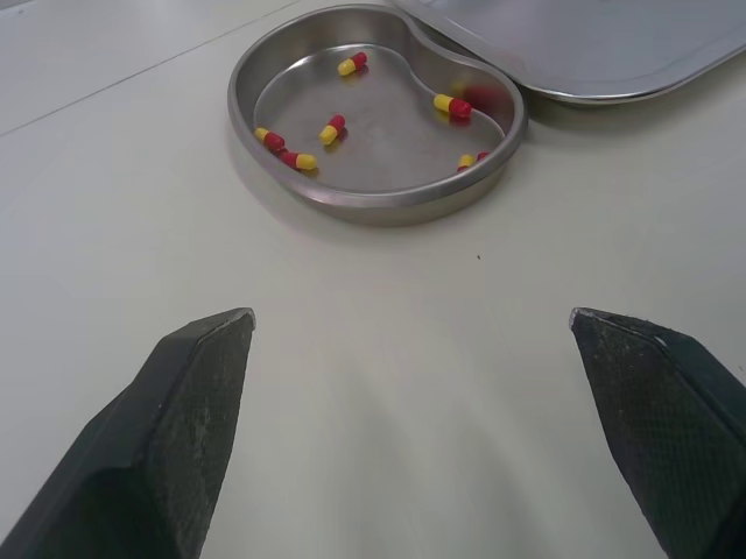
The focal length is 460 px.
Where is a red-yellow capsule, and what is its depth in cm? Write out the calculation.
Pixel: (358, 61)
Edges: (338, 72), (367, 56)
Size in pixels = √((367 − 338)² + (72 − 56)²) = 33 px
True size ≈ 2.0 cm
Depth = focal length × true size ÷ size in pixels = 460 × 2.0 ÷ 33 = 27.9 cm
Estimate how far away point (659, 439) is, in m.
0.073
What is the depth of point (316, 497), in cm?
13.9
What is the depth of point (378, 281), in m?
0.182
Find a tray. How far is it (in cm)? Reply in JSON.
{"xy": [389, 174], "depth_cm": 21.9}
